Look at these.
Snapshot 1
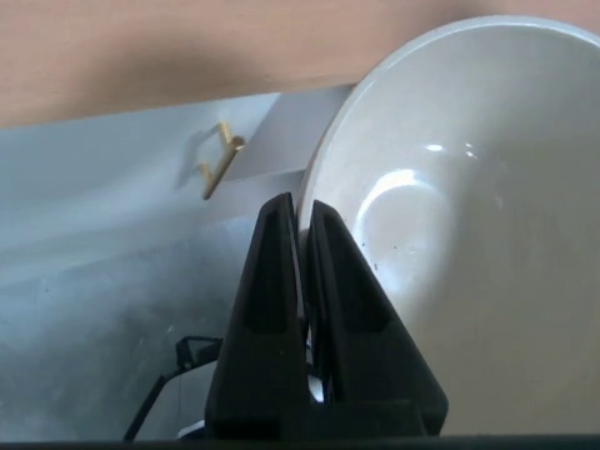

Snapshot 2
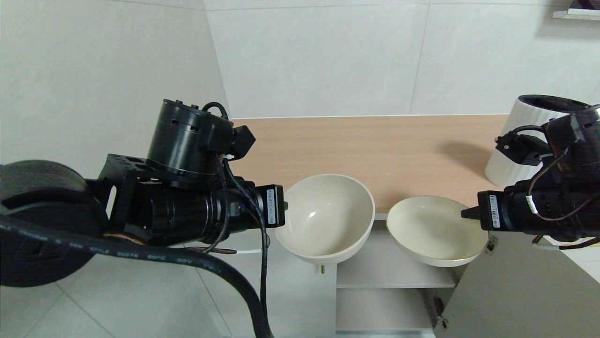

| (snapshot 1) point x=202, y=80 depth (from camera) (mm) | 220 |
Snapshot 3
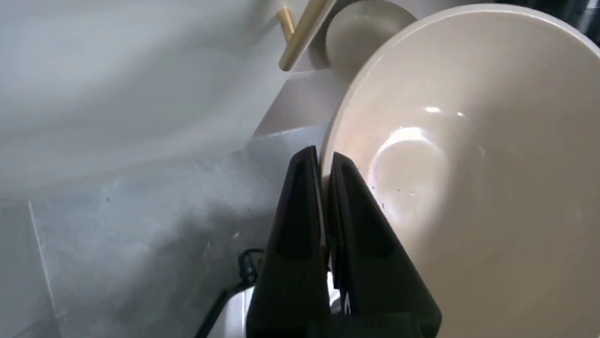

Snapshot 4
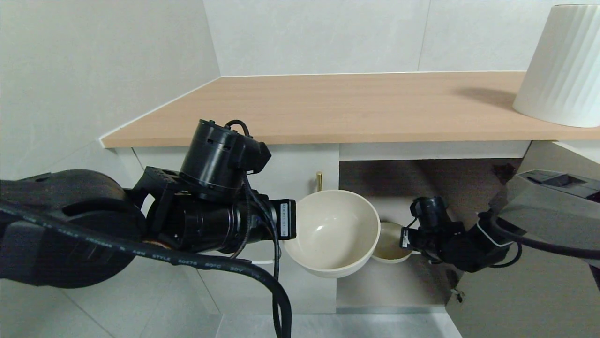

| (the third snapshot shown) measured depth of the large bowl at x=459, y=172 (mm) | 188 |
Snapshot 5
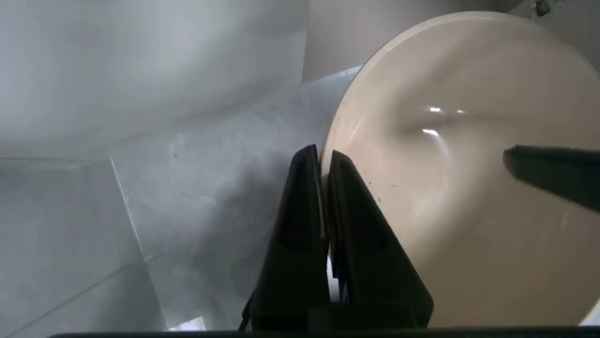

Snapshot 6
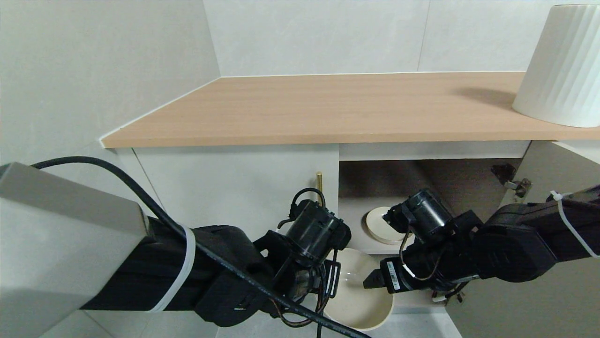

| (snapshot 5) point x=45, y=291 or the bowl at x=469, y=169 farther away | point x=45, y=291 |
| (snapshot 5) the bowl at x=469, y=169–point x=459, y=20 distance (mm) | 83 |
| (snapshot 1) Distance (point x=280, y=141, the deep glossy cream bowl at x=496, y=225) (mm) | 495 |
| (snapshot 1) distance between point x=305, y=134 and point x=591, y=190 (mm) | 532 |
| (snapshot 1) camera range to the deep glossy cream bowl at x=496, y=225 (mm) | 198 |
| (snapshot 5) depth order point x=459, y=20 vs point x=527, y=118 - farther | point x=527, y=118 |
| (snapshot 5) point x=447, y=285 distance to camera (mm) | 155 |
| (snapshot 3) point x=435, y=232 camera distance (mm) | 185 |
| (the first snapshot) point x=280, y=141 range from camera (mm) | 658 |
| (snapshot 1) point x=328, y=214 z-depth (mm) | 115 |
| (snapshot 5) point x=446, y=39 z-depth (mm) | 134 |
